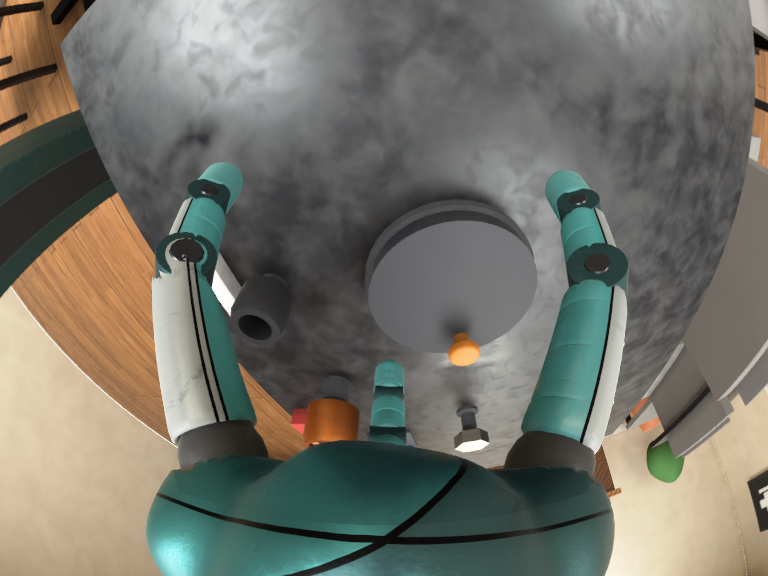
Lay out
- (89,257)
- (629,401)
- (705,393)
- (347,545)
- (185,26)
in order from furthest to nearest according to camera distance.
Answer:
1. (89,257)
2. (705,393)
3. (629,401)
4. (185,26)
5. (347,545)

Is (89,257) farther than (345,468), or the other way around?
(89,257)

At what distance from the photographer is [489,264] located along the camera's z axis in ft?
0.857

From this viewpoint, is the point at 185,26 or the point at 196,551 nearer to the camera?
the point at 196,551

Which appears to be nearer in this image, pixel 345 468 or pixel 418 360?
pixel 345 468

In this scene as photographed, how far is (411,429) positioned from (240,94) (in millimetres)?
620

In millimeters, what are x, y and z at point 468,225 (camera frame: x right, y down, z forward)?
(69, -51, 237)

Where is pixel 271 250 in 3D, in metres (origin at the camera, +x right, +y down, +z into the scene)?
(-0.120, -0.040, 0.305)

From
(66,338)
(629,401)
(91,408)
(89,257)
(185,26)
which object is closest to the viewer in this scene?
(185,26)

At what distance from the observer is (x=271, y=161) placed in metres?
0.243

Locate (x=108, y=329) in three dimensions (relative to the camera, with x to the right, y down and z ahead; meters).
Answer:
(-2.092, 0.315, 1.603)

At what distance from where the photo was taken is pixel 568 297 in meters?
0.068

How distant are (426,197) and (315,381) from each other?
0.340m

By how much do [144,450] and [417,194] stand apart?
4.729 m

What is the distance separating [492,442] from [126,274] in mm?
1882

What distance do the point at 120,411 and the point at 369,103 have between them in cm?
451.1

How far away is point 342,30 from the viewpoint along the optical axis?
0.564 feet

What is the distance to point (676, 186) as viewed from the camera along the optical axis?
227 mm

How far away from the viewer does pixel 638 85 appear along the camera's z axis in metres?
0.169

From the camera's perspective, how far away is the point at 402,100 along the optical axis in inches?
8.28

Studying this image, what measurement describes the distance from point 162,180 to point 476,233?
0.320 metres

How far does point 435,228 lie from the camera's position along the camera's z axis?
0.240 meters

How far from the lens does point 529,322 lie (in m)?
0.369
